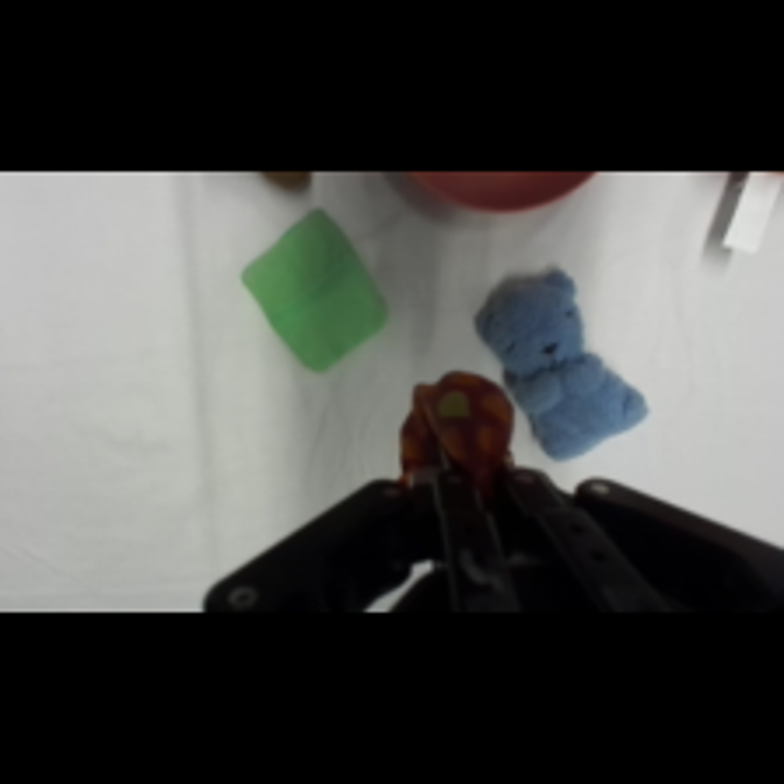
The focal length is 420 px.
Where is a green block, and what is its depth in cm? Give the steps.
Location: (316, 288)
Opposite edges: (278, 240), (356, 344)
Apparent span = √((356 − 278)² + (344 − 240)²) = 130 px
Actual span ≈ 9.6 cm
Depth = focal length × actual span / apparent span = 420 × 9.6 / 130 = 31.0 cm
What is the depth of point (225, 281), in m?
0.328
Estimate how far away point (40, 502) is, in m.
0.361
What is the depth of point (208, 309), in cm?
33.2
